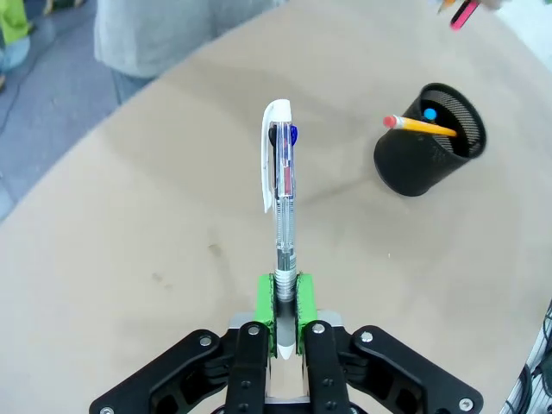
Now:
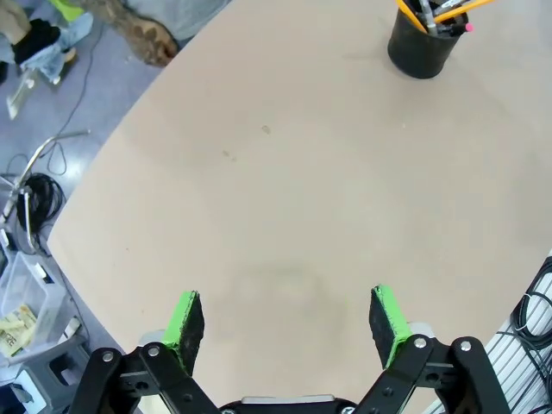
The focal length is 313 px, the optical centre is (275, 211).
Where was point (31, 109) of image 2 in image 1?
out of view
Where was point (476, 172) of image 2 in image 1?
[459, 306]
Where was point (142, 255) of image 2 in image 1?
[45, 391]
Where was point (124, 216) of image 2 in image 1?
[19, 334]
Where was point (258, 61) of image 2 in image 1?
[210, 150]
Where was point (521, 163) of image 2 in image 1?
[500, 288]
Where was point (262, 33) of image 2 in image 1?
[220, 110]
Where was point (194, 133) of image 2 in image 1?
[114, 239]
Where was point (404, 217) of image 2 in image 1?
hidden
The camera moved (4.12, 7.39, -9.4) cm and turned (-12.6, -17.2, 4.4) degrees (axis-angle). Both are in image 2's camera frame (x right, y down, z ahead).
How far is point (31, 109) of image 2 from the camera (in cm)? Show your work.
Same point in image 1: out of view, so can't triangulate
Estimated depth ≈ 146.2 cm
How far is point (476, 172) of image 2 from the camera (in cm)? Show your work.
Same point in image 1: (459, 306)
Lens distortion: too large to triangulate
Estimated depth ≈ 32.8 cm
